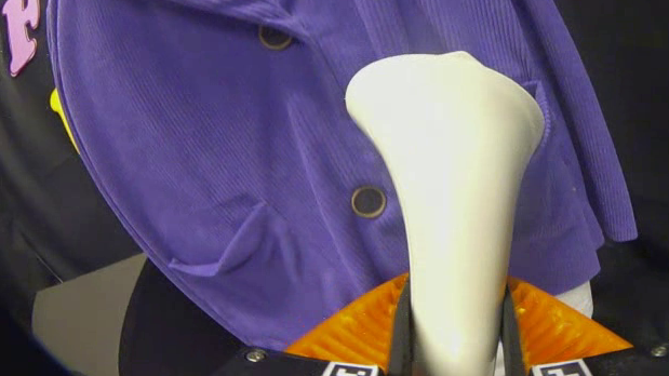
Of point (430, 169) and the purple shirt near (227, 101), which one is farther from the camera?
the purple shirt near (227, 101)
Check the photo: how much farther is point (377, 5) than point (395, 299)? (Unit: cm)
around 3.5 centimeters
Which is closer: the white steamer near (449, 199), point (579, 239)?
the white steamer near (449, 199)
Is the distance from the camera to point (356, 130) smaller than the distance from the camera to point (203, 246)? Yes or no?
yes
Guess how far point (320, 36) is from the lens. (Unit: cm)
around 18.3 centimeters
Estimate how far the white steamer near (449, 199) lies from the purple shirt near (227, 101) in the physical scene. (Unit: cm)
around 15.6 centimeters
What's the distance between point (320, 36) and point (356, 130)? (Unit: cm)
around 6.5 centimeters
